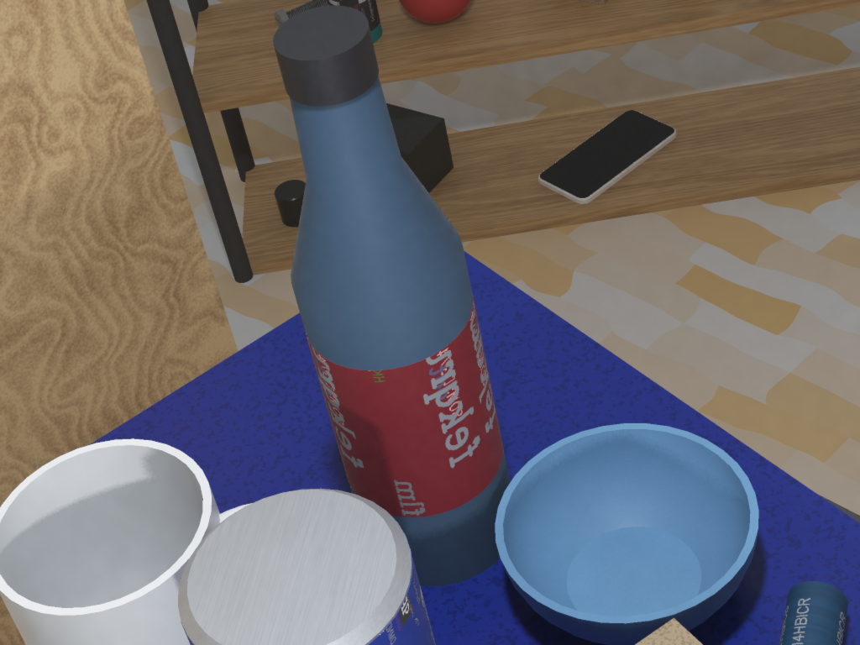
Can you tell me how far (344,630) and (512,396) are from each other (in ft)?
0.769

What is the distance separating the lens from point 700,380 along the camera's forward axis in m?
1.756

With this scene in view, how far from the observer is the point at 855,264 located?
184.3cm

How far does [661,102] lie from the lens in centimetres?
208.1

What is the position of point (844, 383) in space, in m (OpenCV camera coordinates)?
(0.401, 0.059, 1.721)

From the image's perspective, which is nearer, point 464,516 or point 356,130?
point 356,130

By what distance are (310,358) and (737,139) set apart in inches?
51.24

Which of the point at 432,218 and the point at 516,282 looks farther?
the point at 516,282

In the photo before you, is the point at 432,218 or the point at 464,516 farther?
the point at 464,516

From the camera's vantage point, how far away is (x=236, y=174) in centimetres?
214.2

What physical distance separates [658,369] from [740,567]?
117.1 centimetres

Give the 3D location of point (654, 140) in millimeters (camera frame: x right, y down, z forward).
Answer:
(254, -206, 2015)

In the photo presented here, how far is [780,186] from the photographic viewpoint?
194.4 centimetres

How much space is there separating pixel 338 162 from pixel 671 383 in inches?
48.54

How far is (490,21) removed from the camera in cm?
185.7

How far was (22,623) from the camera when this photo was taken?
1.969 feet

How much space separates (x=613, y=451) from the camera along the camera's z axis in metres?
0.676
